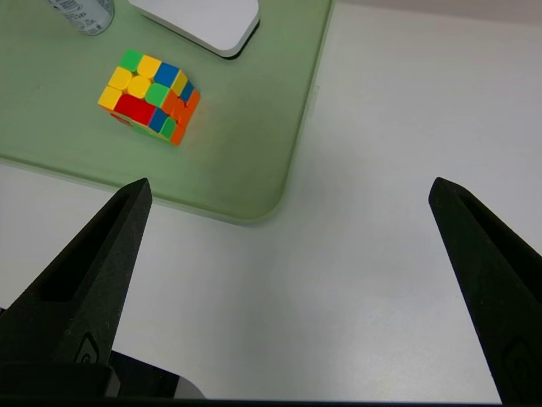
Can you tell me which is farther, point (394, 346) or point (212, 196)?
point (212, 196)

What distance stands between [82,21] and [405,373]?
43.4 centimetres

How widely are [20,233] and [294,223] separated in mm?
278

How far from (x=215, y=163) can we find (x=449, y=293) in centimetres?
22.6

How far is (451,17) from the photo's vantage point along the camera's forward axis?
329 millimetres

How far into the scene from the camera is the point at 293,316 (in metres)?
0.309

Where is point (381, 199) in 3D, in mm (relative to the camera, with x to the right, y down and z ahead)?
(93, -3, 313)

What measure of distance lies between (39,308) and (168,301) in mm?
270

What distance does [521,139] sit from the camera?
30.4 cm

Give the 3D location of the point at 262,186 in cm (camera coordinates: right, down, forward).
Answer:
(-0.8, -1.5, 32.9)

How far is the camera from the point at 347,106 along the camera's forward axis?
33.0 centimetres

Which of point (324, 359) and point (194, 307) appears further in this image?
point (194, 307)

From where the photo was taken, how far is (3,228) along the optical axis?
36.4 cm

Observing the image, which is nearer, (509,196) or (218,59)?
(509,196)

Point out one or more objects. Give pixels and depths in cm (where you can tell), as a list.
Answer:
- case (200, 20): 33.0 cm
- bottle (82, 13)
- cube (149, 96): 29.6 cm

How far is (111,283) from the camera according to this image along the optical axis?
8.7 centimetres

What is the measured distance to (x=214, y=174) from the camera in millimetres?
337

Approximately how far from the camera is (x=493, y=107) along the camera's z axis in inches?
12.27
